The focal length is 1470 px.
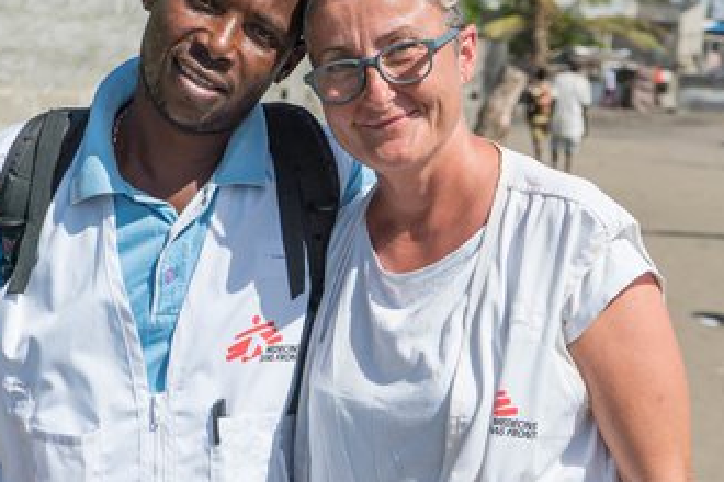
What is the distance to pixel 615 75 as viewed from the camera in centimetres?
5012

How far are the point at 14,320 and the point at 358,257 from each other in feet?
1.57

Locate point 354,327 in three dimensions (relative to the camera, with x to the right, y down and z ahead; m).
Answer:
(-0.01, 0.12, 2.01)

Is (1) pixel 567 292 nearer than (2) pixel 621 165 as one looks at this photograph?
Yes

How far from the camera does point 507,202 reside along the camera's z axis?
196cm

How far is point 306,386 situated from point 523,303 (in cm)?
34

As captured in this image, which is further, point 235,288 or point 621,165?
point 621,165

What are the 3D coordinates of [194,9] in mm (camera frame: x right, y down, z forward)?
(-234, -322, 2063)

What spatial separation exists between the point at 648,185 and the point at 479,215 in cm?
1832

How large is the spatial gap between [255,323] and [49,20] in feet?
18.1

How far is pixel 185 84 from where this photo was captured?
206 centimetres

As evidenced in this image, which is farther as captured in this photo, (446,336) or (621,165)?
(621,165)

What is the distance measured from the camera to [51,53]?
730 cm

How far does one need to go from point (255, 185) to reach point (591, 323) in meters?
0.54

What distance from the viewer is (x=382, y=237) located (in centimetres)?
207

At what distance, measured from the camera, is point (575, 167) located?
72.6ft

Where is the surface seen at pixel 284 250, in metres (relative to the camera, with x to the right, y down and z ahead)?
(-0.11, 0.01, 2.10)

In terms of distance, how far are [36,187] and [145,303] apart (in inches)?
8.9

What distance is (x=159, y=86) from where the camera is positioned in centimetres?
209

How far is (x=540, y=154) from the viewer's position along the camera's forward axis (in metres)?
20.4

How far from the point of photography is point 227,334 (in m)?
2.02
